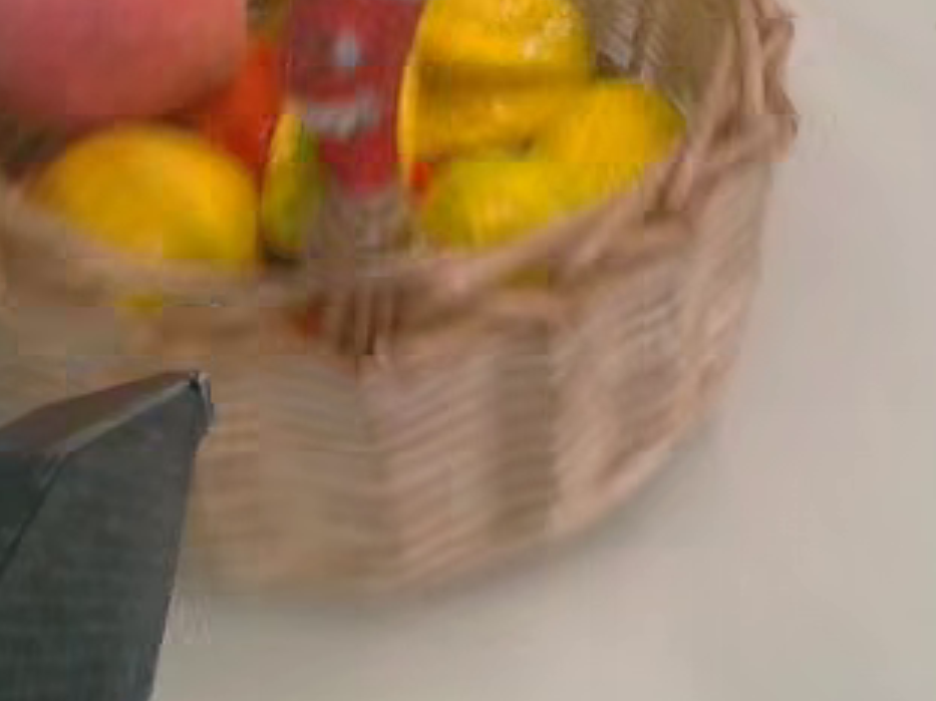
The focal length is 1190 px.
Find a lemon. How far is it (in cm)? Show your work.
Pixel: (142, 188)
Edges: (38, 176), (256, 207)
Span in pixels = √((256 - 38)² + (207 - 176)²) = 220 px
Actual span ≈ 4.7 cm
Depth = focal length × actual span / span in pixels = 1190 × 4.7 / 220 = 25.4 cm
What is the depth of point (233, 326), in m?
0.19
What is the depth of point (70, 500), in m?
0.07
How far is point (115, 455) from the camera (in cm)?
8.2
